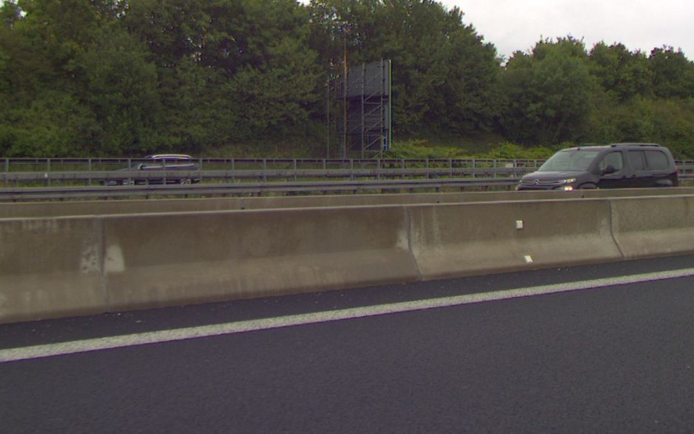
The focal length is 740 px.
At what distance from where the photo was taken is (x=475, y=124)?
64326 mm

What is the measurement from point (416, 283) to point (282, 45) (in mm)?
43167

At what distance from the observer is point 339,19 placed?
2284 inches

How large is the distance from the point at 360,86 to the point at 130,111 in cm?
1588

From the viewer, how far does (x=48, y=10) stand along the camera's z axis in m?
49.1

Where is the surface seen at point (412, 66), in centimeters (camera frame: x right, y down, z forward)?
(485, -1083, 5550)

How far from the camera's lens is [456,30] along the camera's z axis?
5825cm

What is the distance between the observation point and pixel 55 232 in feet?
20.6

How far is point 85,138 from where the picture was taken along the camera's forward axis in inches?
1660

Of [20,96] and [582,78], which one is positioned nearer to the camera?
[20,96]

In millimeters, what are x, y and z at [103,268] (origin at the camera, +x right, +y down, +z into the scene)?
(-2163, 442, 6538)

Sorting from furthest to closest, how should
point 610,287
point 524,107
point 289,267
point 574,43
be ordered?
point 574,43, point 524,107, point 610,287, point 289,267

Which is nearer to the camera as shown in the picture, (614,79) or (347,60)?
(347,60)

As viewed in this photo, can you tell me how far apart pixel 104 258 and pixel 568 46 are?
254 ft

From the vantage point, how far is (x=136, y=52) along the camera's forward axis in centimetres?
4289

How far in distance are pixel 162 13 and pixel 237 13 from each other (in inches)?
204

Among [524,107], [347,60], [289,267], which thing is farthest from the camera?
[524,107]

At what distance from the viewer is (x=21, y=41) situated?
141 feet

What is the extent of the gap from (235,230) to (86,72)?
4023 centimetres

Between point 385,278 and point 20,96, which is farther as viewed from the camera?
point 20,96

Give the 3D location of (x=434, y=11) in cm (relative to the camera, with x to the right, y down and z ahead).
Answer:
(733, -1673, 6258)

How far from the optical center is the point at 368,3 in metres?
57.8

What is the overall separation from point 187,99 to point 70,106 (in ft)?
25.1
